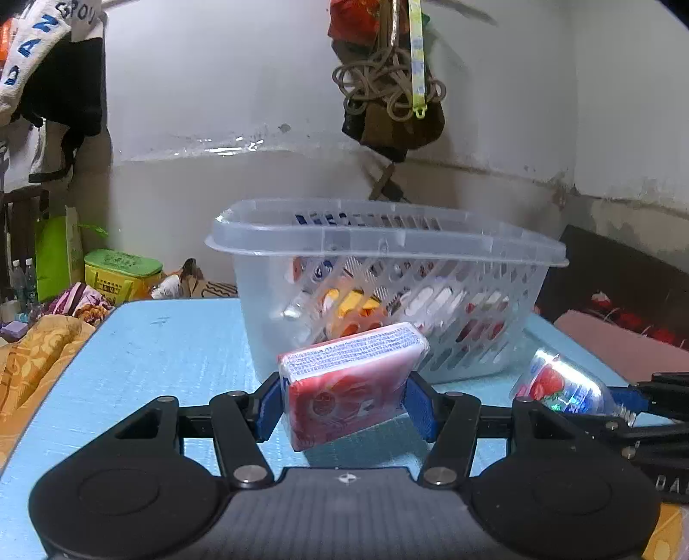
1. Depth-wise, which is further back, the desk @ (172, 345) or pixel (414, 235)? Answer in JSON.
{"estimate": "desk @ (172, 345)"}
2. Find the distance between pixel (245, 76) and the desk @ (172, 345). Give it in mm. Answer in JSON.
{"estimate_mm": 913}
3. What's the distance from my viewpoint to pixel (227, 224) (mm)? Answer in JSON.
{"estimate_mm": 166}
4. Find the depth of pixel (411, 365). Give it in mm. Answer in JSON.
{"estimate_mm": 137}
5. Taking depth into account, what's the distance between pixel (227, 224) and pixel (540, 90) (mm)? Answer in JSON.
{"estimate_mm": 1366}
6. If I'm looking through this camera, how far away is pixel (540, 90) (mm)? Answer in JSON.
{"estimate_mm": 871}
7. Quick check: how far is pixel (411, 365) from pixel (98, 152) (mm)? Answer in JSON.
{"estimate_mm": 1205}
